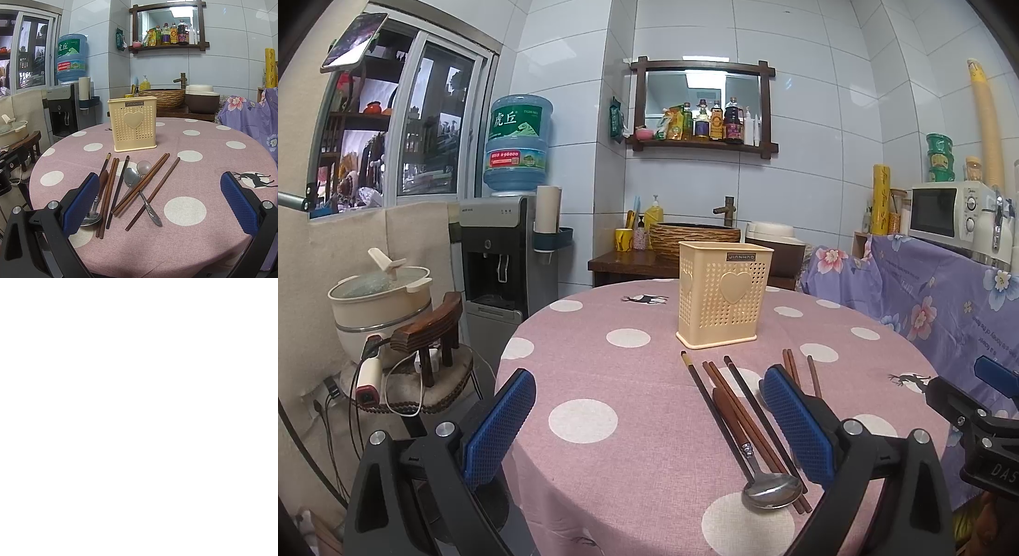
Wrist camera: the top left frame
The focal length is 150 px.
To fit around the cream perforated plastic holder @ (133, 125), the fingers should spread 13 centimeters.
